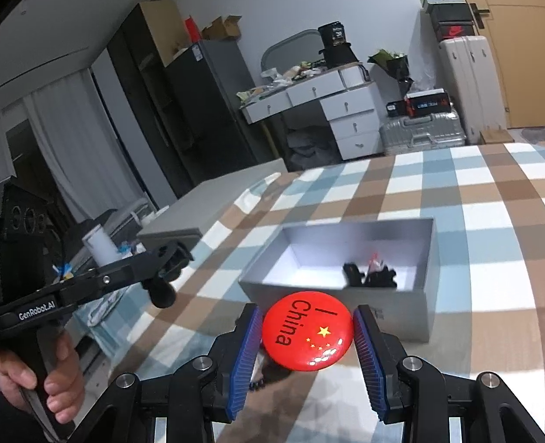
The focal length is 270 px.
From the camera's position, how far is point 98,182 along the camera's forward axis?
284.4cm

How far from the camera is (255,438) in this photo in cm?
16.8

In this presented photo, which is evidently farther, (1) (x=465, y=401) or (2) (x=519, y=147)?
(2) (x=519, y=147)

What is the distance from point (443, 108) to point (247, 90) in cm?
160.1

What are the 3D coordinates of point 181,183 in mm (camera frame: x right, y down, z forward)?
(-1012, -429, 2840)

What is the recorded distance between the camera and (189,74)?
193.7 centimetres

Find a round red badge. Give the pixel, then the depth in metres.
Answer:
[307, 331], 0.112 metres

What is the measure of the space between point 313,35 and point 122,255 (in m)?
1.97

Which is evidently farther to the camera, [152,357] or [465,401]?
[152,357]

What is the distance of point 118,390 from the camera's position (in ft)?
0.20

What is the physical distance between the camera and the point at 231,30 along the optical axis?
194.2cm

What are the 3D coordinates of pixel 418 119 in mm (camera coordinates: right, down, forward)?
(748, -556, 1197)

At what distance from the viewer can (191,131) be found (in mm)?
2286

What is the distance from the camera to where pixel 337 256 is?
1.003 ft

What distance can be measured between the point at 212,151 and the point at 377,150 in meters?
1.40

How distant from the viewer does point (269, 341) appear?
11.1cm

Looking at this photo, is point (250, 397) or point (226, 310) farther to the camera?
point (226, 310)

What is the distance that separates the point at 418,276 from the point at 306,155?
6.190 ft
